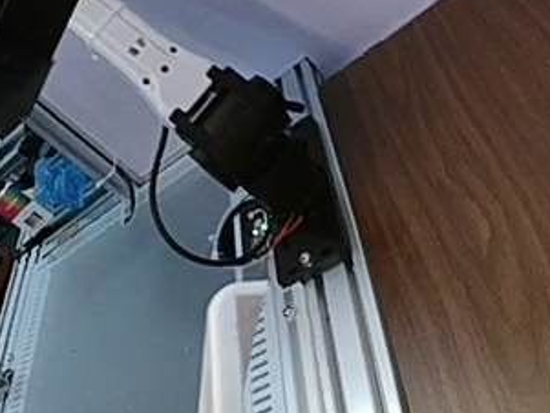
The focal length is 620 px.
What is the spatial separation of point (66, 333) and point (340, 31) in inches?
19.17

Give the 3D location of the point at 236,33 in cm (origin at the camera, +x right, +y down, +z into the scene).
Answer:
(-4.3, -19.7, 69.0)

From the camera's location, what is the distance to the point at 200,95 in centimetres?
48.4

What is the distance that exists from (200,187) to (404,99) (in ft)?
0.87

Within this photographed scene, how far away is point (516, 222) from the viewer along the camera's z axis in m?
0.42

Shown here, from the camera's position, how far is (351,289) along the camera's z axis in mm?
491

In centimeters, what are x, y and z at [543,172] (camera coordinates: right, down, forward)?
(19.7, -2.0, 42.6)

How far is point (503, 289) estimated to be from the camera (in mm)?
398

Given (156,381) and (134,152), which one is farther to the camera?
(134,152)

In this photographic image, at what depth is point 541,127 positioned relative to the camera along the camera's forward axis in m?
0.45

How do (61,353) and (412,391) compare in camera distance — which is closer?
(412,391)

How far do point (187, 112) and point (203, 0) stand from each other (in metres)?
0.24

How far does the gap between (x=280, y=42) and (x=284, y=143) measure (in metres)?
0.21

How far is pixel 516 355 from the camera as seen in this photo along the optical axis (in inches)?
14.38

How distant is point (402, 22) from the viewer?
68.8 cm

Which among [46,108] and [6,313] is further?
[6,313]

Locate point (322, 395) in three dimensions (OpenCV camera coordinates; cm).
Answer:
(3.7, 13.9, 44.4)

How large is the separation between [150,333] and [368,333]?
251mm

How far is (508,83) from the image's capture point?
1.629ft

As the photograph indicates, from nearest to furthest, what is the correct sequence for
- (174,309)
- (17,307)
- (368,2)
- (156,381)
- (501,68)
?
1. (501,68)
2. (156,381)
3. (174,309)
4. (368,2)
5. (17,307)

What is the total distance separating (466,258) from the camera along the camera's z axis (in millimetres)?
433

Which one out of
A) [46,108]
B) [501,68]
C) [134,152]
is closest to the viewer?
[501,68]

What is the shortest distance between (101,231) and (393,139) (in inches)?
17.24
